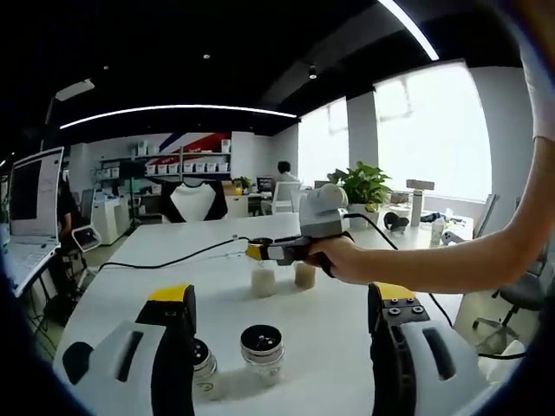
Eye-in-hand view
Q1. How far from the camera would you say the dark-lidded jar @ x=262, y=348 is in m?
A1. 0.133

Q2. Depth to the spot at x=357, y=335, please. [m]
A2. 0.224

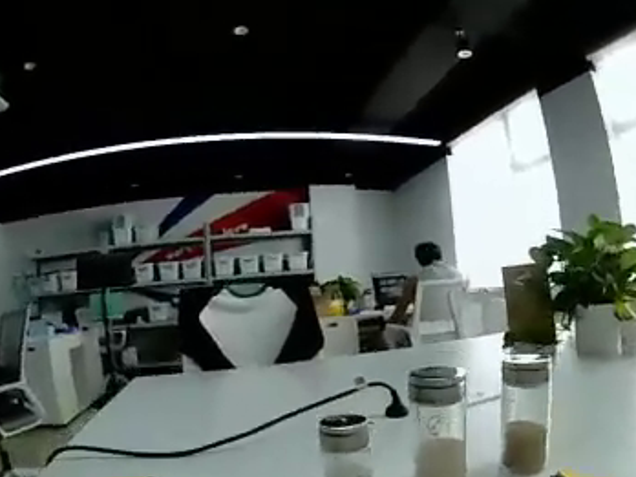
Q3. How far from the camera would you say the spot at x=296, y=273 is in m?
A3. 4.988

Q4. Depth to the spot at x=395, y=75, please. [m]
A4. 3.106

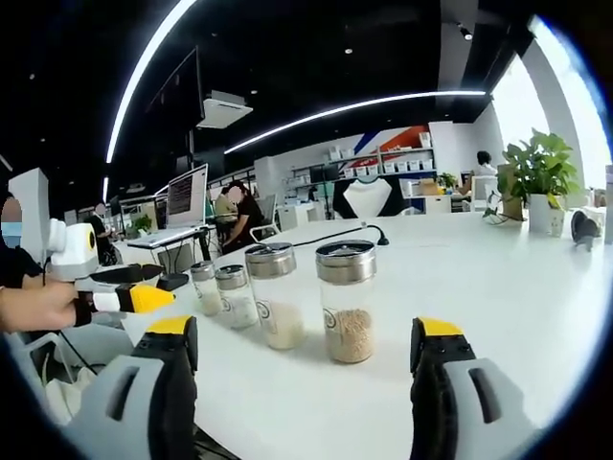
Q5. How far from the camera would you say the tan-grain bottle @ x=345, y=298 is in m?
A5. 0.157

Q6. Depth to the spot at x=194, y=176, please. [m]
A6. 0.729

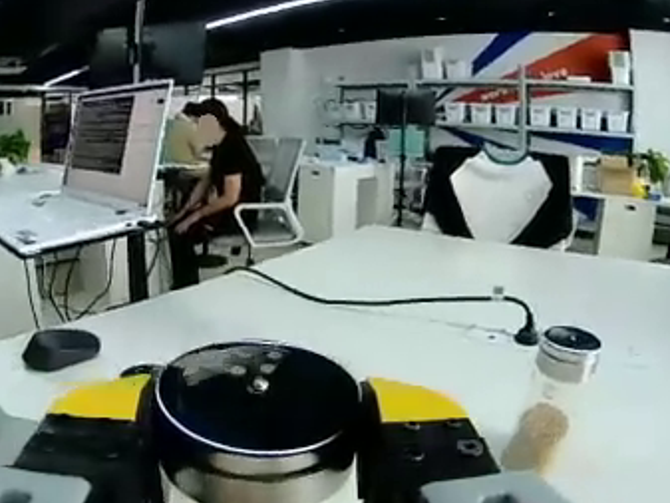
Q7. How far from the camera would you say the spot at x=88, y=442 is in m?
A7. 0.066

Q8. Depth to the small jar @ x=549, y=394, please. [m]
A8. 0.284

